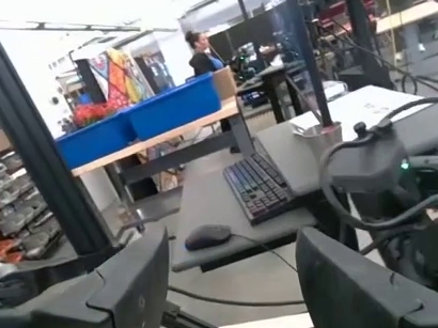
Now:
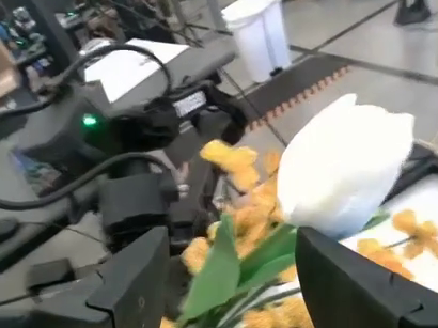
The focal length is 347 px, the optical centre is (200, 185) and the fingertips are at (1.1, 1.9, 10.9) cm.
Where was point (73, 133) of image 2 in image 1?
[393, 172]
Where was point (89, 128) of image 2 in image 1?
[403, 172]
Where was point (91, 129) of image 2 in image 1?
[404, 173]
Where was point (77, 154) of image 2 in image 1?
[388, 192]
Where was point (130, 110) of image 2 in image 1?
[430, 163]
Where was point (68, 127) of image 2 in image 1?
[392, 166]
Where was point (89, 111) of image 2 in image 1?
[404, 156]
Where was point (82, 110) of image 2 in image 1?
[401, 154]
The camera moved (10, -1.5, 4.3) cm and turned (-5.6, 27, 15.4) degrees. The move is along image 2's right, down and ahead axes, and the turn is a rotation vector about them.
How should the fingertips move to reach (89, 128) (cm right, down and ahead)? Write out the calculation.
Match in image 1: (403, 172)
Lens distortion: small
Without the rotation = (403, 172) rotated by (5.6, -27, -15.4) degrees = (210, 115)
Disparity in x = 210 - 89 = 121 px
Pixels from centre = 210 - 200 = 10 px
Depth = (focal length * move right - pixels from centre * move ahead) / disparity = (347 * 10 - 10 * 4.3) / 121 = (3470 - 43) / 121 = 3427 / 121 = 28.3 cm
Right of the camera = (x - centre x) * depth / focal length = (89 - 200) * 28.3 / 347 = -9.1 cm
Down from the camera = (y - centre y) * depth / focal length = (128 - 185) * 28.3 / 347 = -4.6 cm
Offset = (right, down, depth) - fingertips = (-9.1, -4.6, 28.3) - (1.1, 1.9, 10.9) = (-10.2, -6.5, 17.4) cm
Between the fingers? no
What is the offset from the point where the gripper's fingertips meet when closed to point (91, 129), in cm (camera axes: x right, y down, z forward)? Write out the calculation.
Match in image 1: (404, 173)
Lens distortion: small
Without the rotation = (404, 173) rotated by (5.6, -27, -15.4) degrees = (211, 116)
Disparity in x = 211 - 91 = 120 px
Pixels from centre = 211 - 200 = 11 px
Depth = (focal length * move right - pixels from centre * move ahead) / disparity = (347 * 10 - 11 * 4.3) / 120 = (3470 - 47.3) / 120 = 3422.7 / 120 = 28.5 cm
Right of the camera = (x - centre x) * depth / focal length = (91 - 200) * 28.5 / 347 = -9.0 cm
Down from the camera = (y - centre y) * depth / focal length = (129 - 185) * 28.5 / 347 = -4.6 cm
Offset = (right, down, depth) - fingertips = (-9.0, -4.6, 28.5) - (1.1, 1.9, 10.9) = (-10.1, -6.5, 17.6) cm
Between the fingers? no
